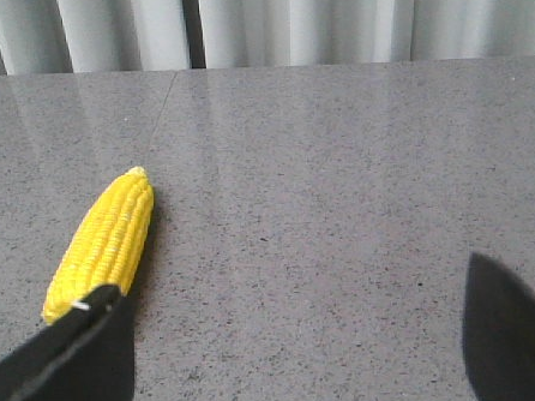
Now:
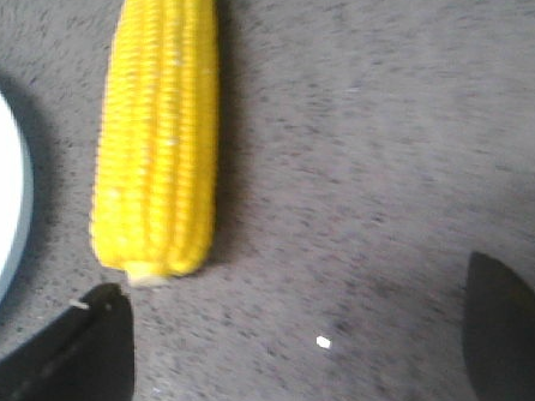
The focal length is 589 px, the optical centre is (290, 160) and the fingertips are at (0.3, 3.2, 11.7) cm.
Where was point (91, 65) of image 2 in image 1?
[58, 241]
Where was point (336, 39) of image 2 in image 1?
[221, 238]
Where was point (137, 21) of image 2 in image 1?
[107, 200]
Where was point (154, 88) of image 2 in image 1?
[110, 226]
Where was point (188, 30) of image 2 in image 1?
[136, 210]
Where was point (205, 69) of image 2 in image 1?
[140, 230]
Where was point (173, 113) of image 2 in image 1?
[119, 238]
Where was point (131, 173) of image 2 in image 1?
[85, 258]
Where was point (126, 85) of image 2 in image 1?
[93, 224]
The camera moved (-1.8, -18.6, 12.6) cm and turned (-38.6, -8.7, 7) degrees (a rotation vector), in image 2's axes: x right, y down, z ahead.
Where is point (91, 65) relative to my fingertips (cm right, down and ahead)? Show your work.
Match in image 1: (58, 241)
Lens distortion: small
Corrected for the turn = (58, 241) rotated by (38.6, 8.7, -7) degrees = (122, -156)
Parallax in y = -156 - 65 = -221 px
Pixels from centre = -156 - 160 = -316 px
Depth = (focal length · move down - pixels from centre · move ahead) / parallax = (589 · (-18.6) - (-316) · 12.6) / (-221) = (-10955.4 - (-3981.6)) / (-221) = -6973.8 / (-221) = 31.6 cm
Right of the camera = (x - centre x) · depth / focal length = (91 - 290) · 31.6 / 589 = -10.7 cm
Down from the camera = (y - centre y) · depth / focal length = (65 - 160) · 31.6 / 589 = -5.1 cm
From the fingertips = (right, down, depth) - fingertips = (-10.7, -5.1, 31.6) - (0.3, 3.2, 11.7) = (-11.0, -8.3, 19.9) cm
Between the fingers? no
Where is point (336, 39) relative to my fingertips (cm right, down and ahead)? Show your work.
Match in image 1: (221, 238)
Lens distortion: small
Corrected for the turn = (221, 238) rotated by (38.6, 8.7, -7) degrees = (294, -190)
Parallax in y = -190 - 39 = -229 px
Pixels from centre = -190 - 160 = -350 px
Depth = (focal length · move down - pixels from centre · move ahead) / parallax = (589 · (-18.6) - (-350) · 12.6) / (-229) = (-10955.4 - (-4410)) / (-229) = -6545.4 / (-229) = 28.6 cm
Right of the camera = (x - centre x) · depth / focal length = (336 - 290) · 28.6 / 589 = 2.2 cm
Down from the camera = (y - centre y) · depth / focal length = (39 - 160) · 28.6 / 589 = -5.9 cm
From the fingertips = (right, down, depth) - fingertips = (2.2, -5.9, 28.6) - (0.3, 3.2, 11.7) = (1.9, -9.1, 16.9) cm
Between the fingers? no
